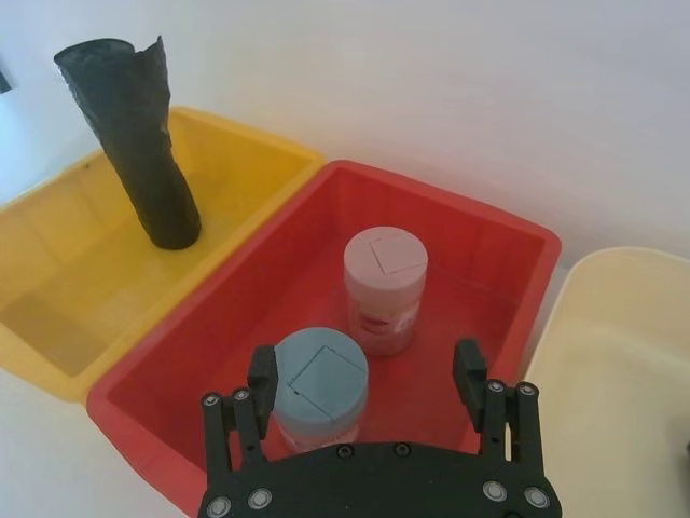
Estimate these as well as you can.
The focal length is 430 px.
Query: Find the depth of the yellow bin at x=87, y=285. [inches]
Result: 14.5in
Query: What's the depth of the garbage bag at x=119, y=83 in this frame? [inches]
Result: 10.8in
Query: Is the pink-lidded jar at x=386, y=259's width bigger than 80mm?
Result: No
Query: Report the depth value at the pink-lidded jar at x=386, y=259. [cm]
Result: 26.2cm
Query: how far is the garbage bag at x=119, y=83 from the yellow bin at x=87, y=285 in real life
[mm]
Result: 184mm
